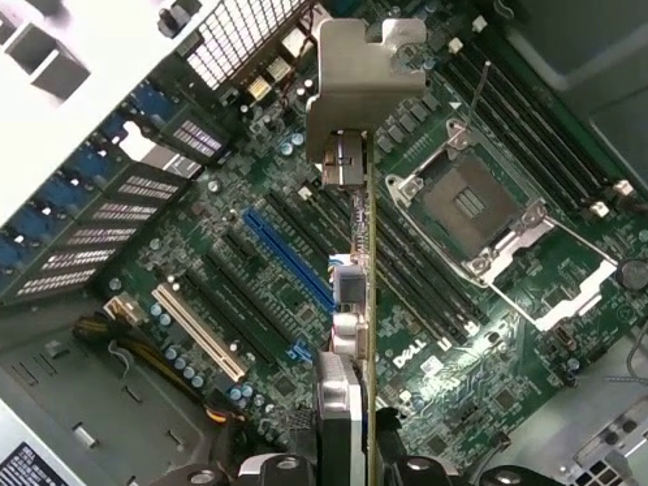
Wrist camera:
**Question:** How wide is the square chip socket at (474, 207) where the fingers would close on it?
**Answer:** About 4.8 centimetres

